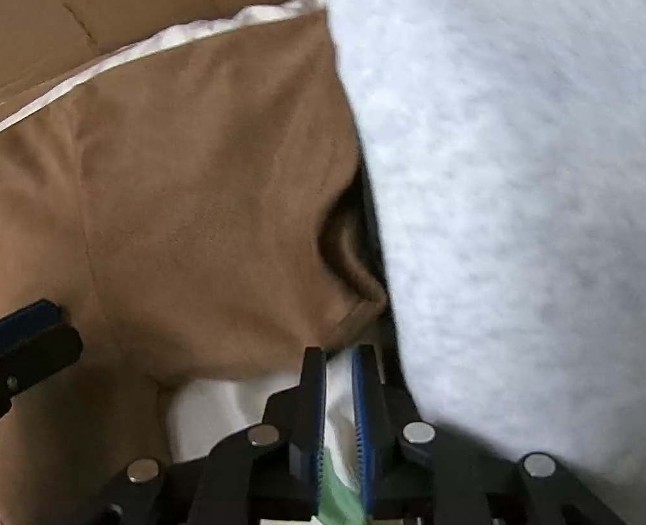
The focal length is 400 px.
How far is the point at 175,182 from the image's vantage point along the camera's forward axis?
0.679 feet

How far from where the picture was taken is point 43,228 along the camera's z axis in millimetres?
220

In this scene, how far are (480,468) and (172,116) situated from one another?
0.236 metres

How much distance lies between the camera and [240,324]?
0.176 metres

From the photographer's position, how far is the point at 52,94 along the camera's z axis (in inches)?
10.18

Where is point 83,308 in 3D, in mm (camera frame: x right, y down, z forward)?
(-139, 28, 199)

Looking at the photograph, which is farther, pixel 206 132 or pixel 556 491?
pixel 206 132

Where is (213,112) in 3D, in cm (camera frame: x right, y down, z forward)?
(-6.4, -8.6, 21.1)

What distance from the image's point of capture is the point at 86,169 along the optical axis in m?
0.225

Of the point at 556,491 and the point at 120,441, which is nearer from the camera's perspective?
the point at 556,491

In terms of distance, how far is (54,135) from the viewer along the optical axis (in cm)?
23.9

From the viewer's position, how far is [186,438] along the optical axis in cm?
17.2

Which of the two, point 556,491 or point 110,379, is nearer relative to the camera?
point 556,491

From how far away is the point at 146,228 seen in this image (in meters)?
0.204

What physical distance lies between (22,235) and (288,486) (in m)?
0.267

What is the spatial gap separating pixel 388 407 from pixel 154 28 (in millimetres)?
307

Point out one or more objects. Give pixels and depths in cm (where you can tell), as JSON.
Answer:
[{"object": "grey sweatshirt", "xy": [591, 139]}, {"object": "white sheet", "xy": [219, 410], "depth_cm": 17.2}]

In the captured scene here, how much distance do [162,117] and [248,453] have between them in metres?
0.214
